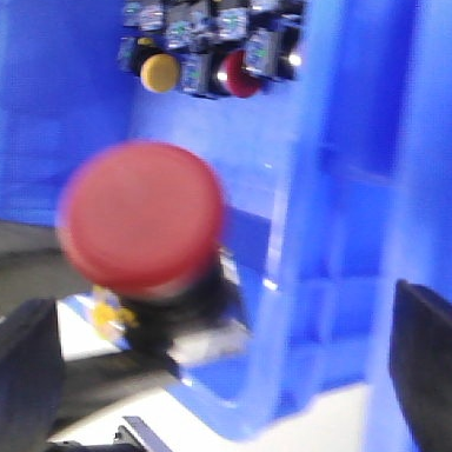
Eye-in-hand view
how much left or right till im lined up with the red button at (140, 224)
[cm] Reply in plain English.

With respect to the gripper tips, the lateral displacement of the red button at (140, 224) is 1.8 cm left.

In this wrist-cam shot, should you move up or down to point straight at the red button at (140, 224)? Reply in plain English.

To be aimed dead at the red button at (140, 224), I should move in my camera view up.

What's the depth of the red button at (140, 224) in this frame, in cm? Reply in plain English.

The red button at (140, 224) appears at a camera distance of 12.7 cm.

